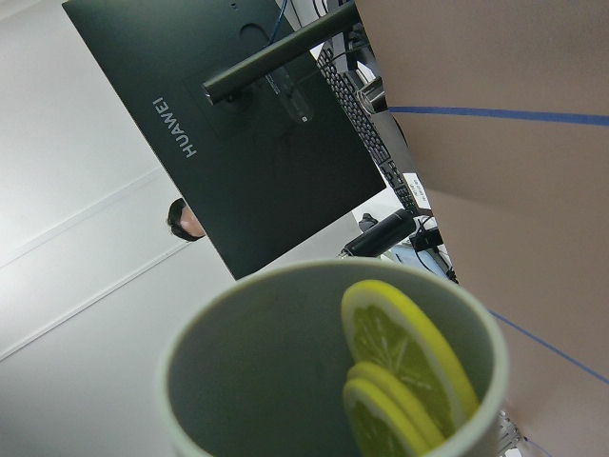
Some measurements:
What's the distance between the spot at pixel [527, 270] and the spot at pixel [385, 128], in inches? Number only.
14.0
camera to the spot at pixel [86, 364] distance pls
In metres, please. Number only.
2.431
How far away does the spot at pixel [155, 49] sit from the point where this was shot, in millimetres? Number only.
722
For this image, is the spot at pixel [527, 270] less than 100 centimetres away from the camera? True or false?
true
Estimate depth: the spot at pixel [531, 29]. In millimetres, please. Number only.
399
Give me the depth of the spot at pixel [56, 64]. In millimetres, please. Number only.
2158
